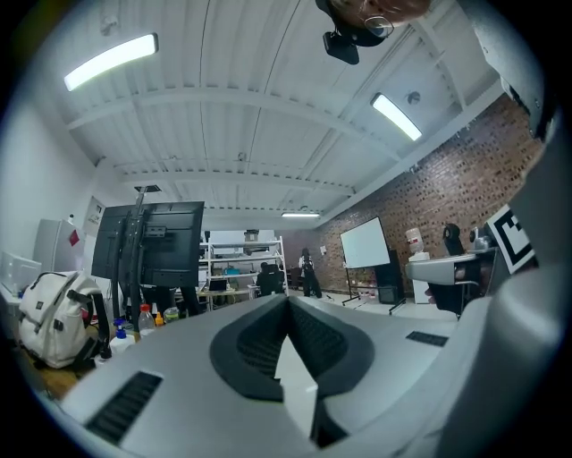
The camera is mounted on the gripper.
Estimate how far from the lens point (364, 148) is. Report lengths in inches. The depth is 88 in.
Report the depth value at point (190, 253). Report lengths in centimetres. Point (190, 253) sits about 91 cm away.
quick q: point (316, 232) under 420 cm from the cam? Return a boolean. false
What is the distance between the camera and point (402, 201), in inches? I'd estimate 93 in.
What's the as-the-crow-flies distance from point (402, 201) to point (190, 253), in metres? That's roughly 3.64 m.
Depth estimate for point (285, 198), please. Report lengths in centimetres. Roughly 388 cm from the viewpoint.
